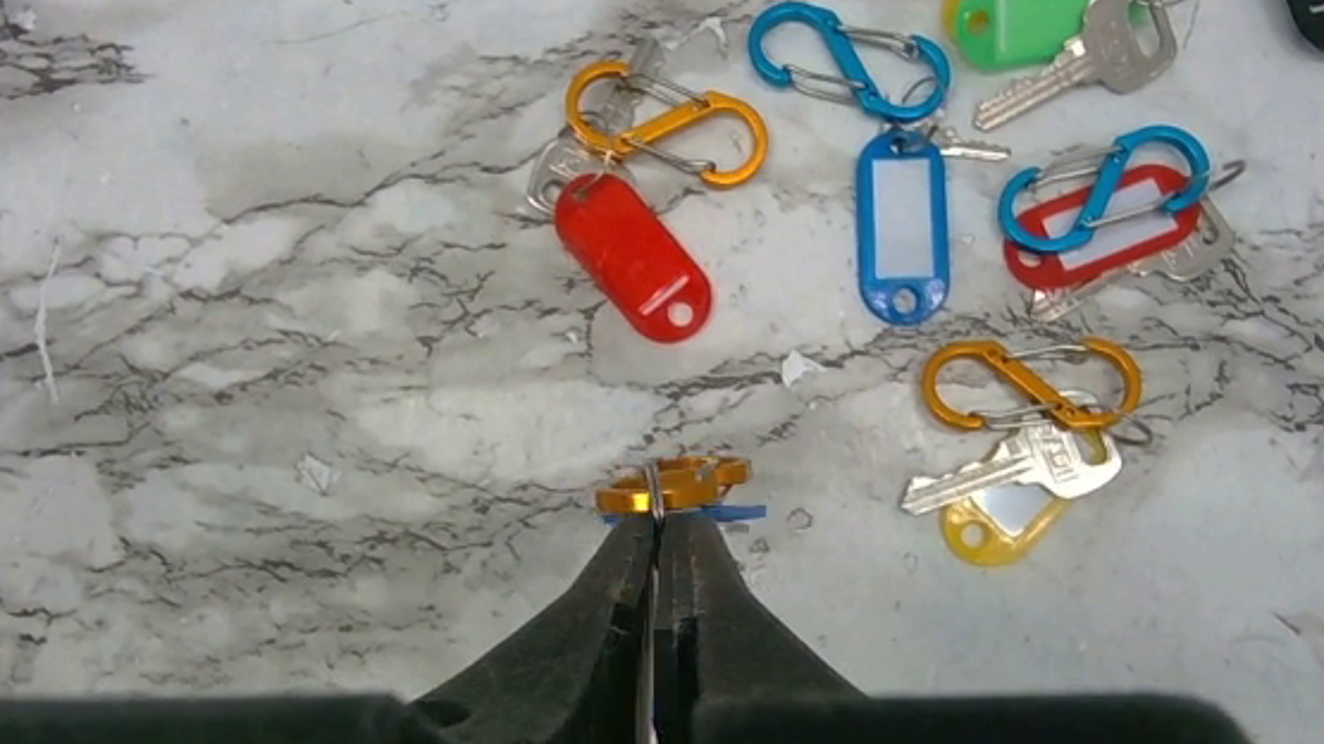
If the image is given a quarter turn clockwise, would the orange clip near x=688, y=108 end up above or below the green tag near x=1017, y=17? above
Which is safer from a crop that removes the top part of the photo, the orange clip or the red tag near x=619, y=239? the red tag
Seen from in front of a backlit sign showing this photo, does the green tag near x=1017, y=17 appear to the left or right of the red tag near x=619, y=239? right
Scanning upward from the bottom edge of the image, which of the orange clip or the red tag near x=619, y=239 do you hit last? the orange clip
